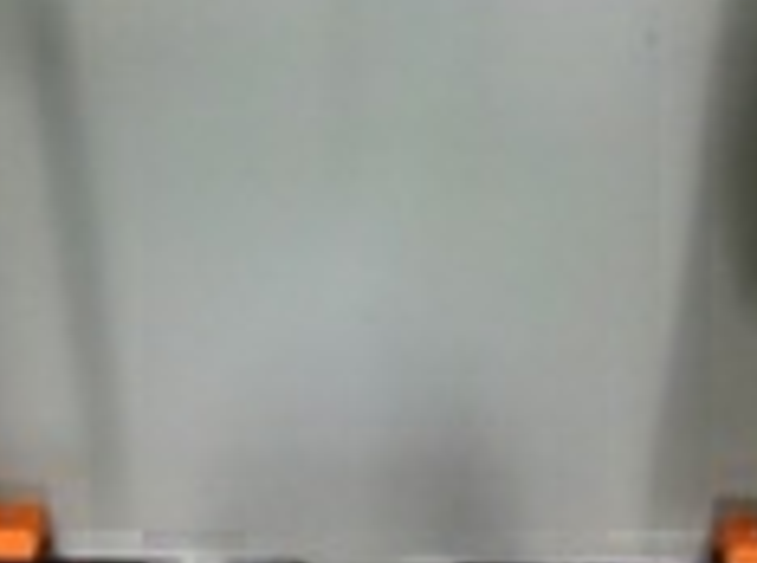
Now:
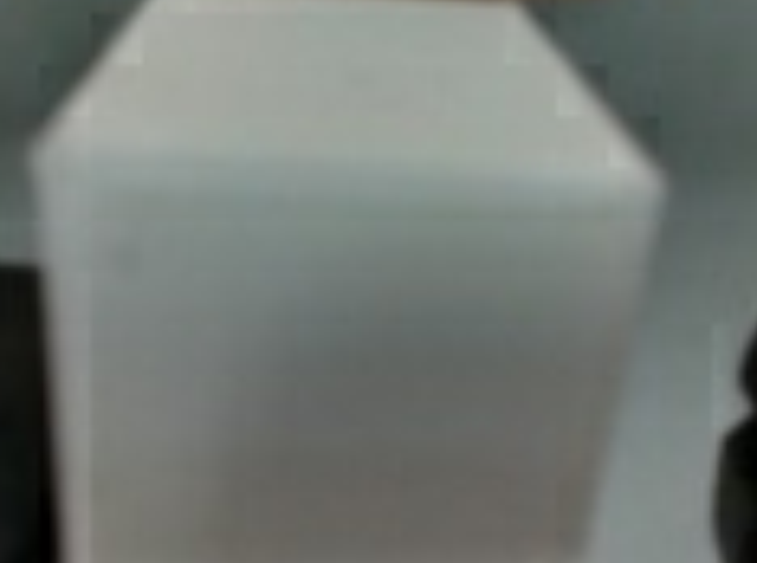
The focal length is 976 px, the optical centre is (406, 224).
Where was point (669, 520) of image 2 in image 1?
out of view
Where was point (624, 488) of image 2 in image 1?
out of view
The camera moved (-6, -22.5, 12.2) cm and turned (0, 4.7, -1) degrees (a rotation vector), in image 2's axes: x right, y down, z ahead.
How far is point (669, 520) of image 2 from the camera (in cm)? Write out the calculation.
Match in image 1: out of view, so can't triangulate
Depth ≈ 13.6 cm
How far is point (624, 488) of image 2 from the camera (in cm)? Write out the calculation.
Match in image 1: out of view, so can't triangulate
Depth ≈ 13.5 cm
